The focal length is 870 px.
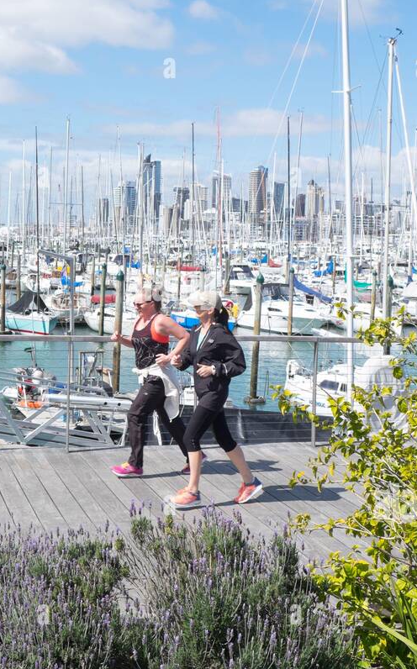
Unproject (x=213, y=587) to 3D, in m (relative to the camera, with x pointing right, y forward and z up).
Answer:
(0.02, 3.59, -1.03)

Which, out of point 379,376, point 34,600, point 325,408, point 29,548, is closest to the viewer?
point 34,600

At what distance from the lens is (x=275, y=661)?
3.20 m

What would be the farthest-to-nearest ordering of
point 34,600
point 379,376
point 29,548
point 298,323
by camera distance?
point 298,323 > point 379,376 > point 29,548 > point 34,600

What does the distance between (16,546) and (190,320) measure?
120 feet

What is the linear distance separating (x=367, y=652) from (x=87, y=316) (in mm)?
42727

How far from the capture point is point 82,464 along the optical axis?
810cm

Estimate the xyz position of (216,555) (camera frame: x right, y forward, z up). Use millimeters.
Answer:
(36, 4026, -1012)

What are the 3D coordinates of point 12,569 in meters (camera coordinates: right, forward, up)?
(-0.88, 3.91, -1.06)

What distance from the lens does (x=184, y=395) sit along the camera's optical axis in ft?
79.1

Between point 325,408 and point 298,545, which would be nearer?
point 298,545

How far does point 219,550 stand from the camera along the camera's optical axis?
4156mm

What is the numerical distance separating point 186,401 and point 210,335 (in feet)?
55.9

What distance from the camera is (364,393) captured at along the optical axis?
3.88 meters

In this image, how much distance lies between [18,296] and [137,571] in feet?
158

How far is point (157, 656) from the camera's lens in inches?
131

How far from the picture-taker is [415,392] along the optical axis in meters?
3.98

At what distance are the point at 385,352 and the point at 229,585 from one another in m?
8.69

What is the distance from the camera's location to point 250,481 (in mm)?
7271

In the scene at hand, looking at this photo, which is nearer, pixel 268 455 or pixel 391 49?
pixel 268 455

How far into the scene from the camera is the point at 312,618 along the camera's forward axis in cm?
358

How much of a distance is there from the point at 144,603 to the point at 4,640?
112cm
